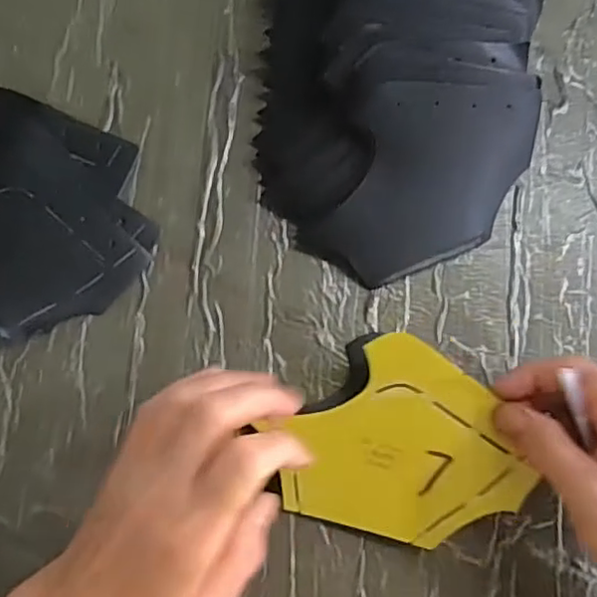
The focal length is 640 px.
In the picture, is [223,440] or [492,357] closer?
[223,440]

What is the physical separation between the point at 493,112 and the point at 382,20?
7.9cm

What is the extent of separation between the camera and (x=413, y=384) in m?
0.332

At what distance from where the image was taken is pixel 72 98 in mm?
379

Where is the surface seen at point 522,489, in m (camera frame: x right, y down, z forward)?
(0.112, 0.094, 0.325)

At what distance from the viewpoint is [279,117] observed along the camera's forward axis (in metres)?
0.369

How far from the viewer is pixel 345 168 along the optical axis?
0.356 m

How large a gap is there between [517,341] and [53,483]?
0.268 m

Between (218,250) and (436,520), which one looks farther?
(218,250)

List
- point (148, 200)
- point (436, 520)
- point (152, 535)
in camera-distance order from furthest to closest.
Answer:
point (148, 200) → point (436, 520) → point (152, 535)

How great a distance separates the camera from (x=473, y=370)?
0.363 meters

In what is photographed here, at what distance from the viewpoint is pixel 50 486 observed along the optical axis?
13.57 inches

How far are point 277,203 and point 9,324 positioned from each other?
163 mm

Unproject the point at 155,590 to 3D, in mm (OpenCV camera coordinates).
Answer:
(-57, 115, 258)

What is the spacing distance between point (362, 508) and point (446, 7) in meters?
0.276

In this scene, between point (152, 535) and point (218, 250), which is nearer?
point (152, 535)

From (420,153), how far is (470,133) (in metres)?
0.030

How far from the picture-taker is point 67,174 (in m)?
0.363

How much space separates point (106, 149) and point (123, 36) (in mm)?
76

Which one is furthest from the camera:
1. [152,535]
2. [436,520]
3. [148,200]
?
[148,200]

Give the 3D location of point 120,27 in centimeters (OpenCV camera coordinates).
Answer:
(-11.0, -16.8, 38.9)

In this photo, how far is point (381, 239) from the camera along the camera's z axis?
14.26 inches

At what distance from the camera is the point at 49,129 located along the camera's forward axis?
368mm
